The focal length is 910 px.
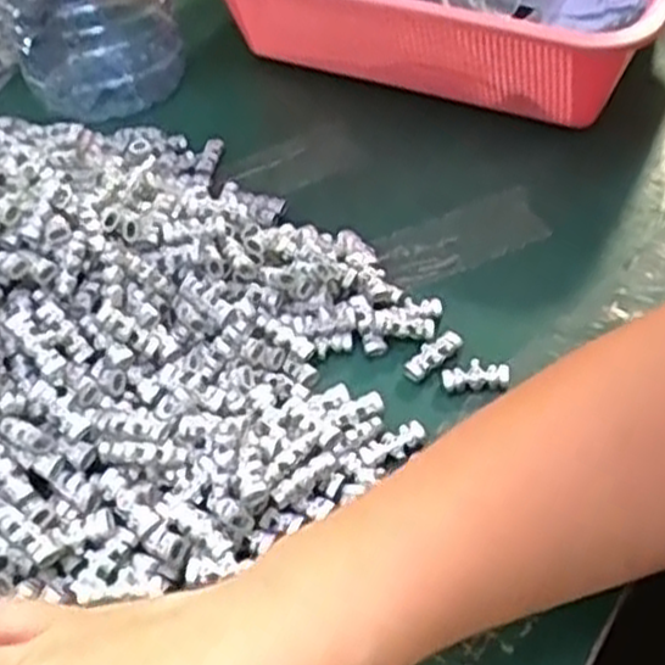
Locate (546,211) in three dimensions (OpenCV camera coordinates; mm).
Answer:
(117, -66, 491)

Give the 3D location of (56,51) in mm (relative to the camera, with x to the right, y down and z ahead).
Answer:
(-170, -174, 564)

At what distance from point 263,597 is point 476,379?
17.3 cm

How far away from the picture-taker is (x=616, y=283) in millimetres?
453

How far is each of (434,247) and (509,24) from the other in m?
0.123

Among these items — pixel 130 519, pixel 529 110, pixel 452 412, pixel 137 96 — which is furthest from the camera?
pixel 137 96

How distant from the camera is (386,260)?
474 mm

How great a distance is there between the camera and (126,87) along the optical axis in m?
0.590

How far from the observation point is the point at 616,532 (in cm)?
29.2

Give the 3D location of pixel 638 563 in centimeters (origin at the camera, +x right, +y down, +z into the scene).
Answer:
(10.2, 7.7, 30.3)

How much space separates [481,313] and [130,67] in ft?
1.074

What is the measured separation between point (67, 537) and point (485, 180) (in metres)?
0.295

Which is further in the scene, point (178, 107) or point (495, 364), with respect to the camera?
point (178, 107)

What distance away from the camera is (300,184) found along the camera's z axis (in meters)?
0.532

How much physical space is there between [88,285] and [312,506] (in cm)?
14.4

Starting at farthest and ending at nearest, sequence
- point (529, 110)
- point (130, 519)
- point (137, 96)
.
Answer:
point (137, 96) > point (529, 110) > point (130, 519)

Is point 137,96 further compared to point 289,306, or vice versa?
point 137,96

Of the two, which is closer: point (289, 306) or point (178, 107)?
point (289, 306)

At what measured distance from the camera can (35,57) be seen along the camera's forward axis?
0.565m

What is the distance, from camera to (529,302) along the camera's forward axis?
446mm

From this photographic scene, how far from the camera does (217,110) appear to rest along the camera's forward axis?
0.567m

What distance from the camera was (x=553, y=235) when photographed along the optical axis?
0.475 m

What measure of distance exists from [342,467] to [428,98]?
0.274 metres
